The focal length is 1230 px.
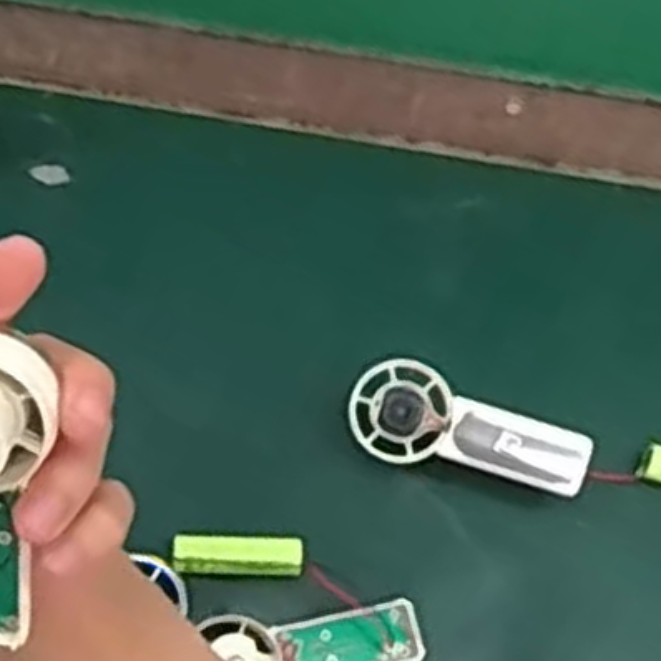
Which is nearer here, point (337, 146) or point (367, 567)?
point (367, 567)

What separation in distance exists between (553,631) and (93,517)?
219mm

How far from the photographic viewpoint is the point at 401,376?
1.625ft

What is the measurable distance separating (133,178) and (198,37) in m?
0.084

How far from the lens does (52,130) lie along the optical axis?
56.5 cm

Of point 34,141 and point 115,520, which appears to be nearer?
point 115,520

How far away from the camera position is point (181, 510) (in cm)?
47.0

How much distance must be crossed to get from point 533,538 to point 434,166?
0.179m

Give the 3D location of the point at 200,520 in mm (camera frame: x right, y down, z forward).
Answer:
(-50, 74, 471)

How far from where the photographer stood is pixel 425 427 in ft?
1.615

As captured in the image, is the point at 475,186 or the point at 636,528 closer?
the point at 636,528

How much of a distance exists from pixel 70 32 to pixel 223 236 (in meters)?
0.136

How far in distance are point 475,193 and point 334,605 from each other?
20.6 cm

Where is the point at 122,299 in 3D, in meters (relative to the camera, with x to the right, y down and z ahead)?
(-0.087, -0.013, 0.514)

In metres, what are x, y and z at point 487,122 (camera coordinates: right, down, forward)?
(0.071, -0.095, 0.585)

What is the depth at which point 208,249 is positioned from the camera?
53.9 centimetres

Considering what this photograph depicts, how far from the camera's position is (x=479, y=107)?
0.587 meters

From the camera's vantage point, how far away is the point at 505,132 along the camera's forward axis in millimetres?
585

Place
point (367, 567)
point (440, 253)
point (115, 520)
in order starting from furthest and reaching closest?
point (440, 253), point (367, 567), point (115, 520)

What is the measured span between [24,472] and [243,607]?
0.170 m

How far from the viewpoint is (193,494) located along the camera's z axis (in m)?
0.475

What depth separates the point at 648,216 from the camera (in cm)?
57.7

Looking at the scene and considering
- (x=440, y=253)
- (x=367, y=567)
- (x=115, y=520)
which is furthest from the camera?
(x=440, y=253)
